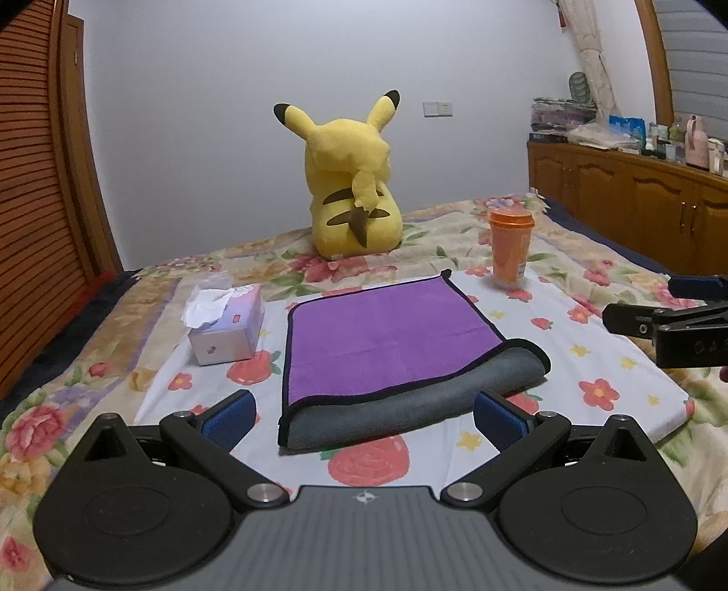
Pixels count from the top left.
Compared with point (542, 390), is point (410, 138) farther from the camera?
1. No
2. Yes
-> 2.
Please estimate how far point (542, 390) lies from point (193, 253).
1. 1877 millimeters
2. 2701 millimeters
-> 1.
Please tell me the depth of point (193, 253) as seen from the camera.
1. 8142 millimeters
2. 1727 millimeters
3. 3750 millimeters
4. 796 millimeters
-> 2.
